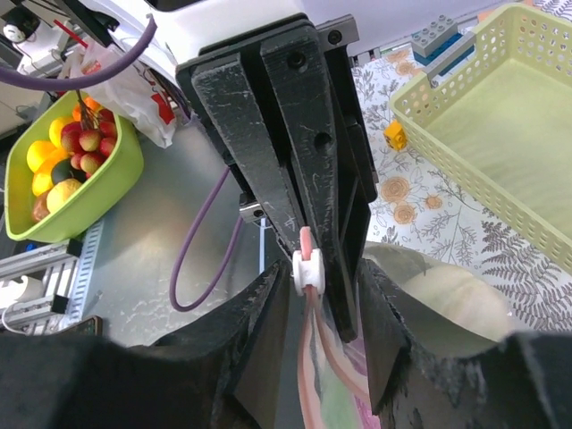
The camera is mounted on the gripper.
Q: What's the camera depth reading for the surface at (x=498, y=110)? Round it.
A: 49 cm
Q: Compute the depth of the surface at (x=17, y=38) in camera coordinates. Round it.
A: 114 cm
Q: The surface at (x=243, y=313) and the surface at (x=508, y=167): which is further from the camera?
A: The surface at (x=508, y=167)
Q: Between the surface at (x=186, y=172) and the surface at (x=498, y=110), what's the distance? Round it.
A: 52 cm
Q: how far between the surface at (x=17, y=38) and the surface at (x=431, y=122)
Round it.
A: 117 cm
